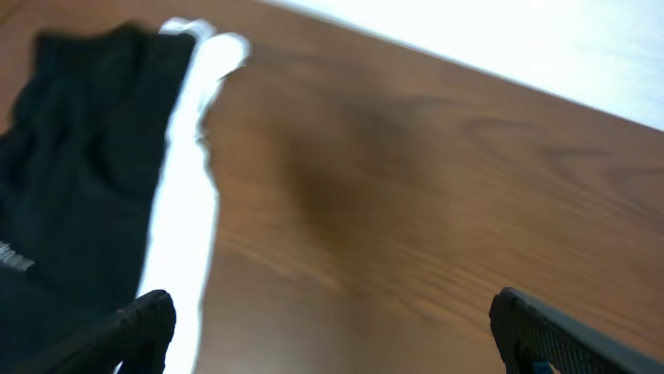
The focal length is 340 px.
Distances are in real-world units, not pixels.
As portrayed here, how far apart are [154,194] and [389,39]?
14.68 inches

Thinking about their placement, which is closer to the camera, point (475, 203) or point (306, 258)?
point (306, 258)

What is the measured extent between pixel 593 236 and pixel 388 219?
0.854ft

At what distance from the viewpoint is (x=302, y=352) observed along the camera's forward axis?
33.2cm

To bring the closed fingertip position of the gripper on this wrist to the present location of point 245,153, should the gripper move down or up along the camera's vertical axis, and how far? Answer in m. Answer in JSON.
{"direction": "up", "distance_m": 0.075}

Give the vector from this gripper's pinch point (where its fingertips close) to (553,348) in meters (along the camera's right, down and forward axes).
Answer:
(0.047, 0.000, -0.025)

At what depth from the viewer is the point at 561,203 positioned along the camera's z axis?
42.3 centimetres

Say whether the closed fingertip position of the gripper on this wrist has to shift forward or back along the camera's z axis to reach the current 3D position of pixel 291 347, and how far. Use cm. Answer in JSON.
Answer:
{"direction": "forward", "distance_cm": 23.8}

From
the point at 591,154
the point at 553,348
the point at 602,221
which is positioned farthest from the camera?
the point at 591,154

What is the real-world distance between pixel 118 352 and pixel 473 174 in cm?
41.9

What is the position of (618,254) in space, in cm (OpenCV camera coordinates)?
(34.8, 8.1, 40.7)

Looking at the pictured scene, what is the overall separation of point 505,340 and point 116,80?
0.458 meters

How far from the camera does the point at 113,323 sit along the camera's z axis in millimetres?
71

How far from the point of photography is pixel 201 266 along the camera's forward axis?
1.130 ft

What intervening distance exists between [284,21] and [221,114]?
0.173 m

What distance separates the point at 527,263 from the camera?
39.0 cm

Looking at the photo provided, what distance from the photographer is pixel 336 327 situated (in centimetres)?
34.4

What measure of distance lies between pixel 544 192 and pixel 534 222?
0.149 feet

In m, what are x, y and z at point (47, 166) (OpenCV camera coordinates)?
(-0.298, -0.022, 0.346)

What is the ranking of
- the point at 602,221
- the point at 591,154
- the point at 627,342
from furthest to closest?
the point at 591,154 > the point at 602,221 > the point at 627,342

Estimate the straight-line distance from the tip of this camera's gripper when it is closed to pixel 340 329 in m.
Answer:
0.272

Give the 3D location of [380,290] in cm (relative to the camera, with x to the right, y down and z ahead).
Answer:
(4.9, 11.0, 36.1)

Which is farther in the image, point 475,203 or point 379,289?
point 475,203

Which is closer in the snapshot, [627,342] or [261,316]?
[261,316]

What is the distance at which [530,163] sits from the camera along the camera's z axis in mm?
438

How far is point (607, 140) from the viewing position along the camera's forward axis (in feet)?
1.525

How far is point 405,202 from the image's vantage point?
1.313 ft
